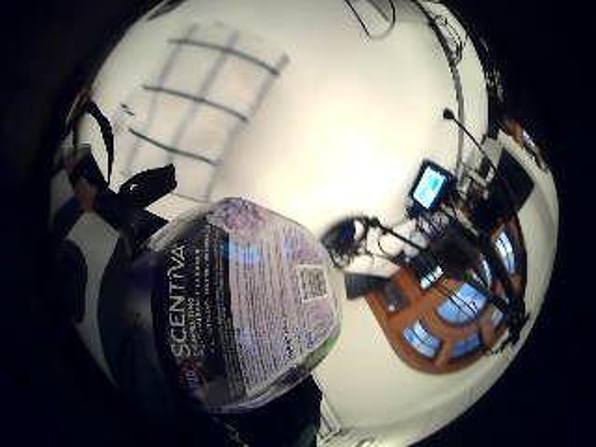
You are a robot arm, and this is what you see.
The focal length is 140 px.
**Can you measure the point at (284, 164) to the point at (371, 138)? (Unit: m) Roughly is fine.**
About 0.16 m

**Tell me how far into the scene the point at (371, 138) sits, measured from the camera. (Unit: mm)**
About 217 mm

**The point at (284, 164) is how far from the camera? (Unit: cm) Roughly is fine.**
About 20 cm

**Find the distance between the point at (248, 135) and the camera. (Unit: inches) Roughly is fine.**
About 6 in

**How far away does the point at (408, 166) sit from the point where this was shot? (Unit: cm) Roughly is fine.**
About 29 cm

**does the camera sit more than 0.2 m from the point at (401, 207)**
Yes

